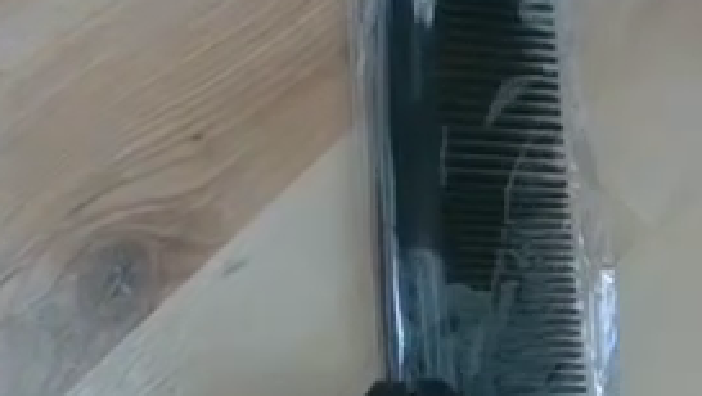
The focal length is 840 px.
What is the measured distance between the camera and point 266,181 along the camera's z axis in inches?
4.29

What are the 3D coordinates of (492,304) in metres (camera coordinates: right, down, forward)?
(0.018, 0.014, 0.105)

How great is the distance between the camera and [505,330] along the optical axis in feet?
0.343

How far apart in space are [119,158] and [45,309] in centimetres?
2.1

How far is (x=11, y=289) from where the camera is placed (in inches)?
3.93

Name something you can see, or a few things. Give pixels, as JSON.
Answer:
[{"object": "clear wrapper", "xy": [471, 135]}]

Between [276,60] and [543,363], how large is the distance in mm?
53

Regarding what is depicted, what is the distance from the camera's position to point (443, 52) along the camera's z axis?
116 millimetres

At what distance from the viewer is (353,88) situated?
11.4 cm

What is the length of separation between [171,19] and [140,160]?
0.021 m

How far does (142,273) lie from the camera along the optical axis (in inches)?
4.05

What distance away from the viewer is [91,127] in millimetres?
108

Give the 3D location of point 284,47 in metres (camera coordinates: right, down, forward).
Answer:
(-0.009, -0.020, 0.115)

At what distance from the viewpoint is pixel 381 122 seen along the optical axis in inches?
4.42

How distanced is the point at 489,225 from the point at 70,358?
55 mm
